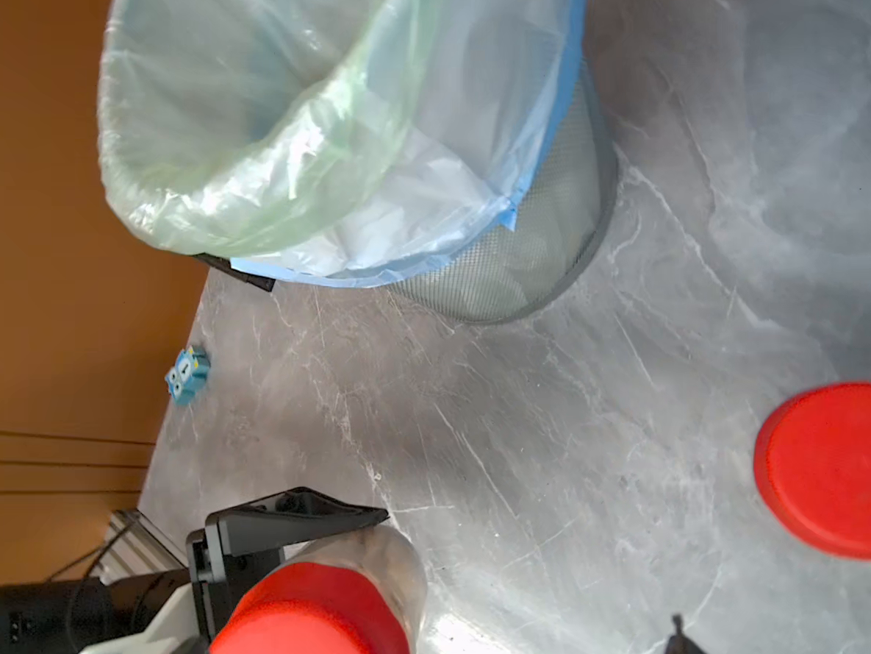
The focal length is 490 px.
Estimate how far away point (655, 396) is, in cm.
36.8
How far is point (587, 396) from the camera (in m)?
0.396
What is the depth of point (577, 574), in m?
0.377
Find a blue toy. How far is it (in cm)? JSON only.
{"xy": [189, 371], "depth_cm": 66.9}
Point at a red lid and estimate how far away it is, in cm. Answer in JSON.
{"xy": [865, 470], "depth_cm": 19.7}
